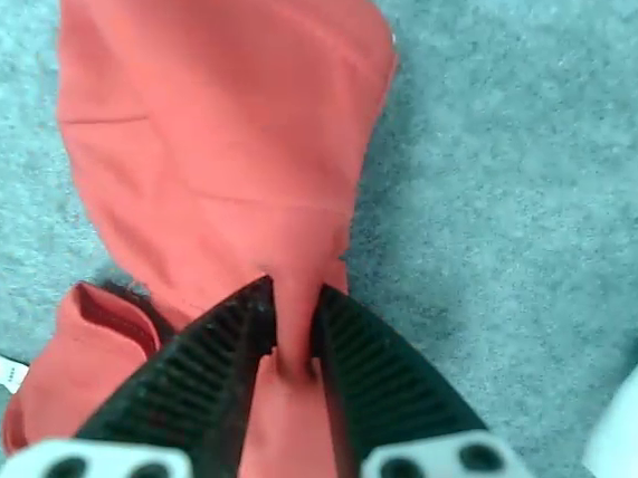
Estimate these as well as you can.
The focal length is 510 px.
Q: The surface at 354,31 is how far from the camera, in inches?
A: 5.0 in
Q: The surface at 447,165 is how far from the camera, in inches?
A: 6.2 in
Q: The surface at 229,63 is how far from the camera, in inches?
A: 5.0 in
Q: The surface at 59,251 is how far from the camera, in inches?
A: 7.2 in
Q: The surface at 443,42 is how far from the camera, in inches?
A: 5.5 in
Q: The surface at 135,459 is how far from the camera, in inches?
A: 3.0 in
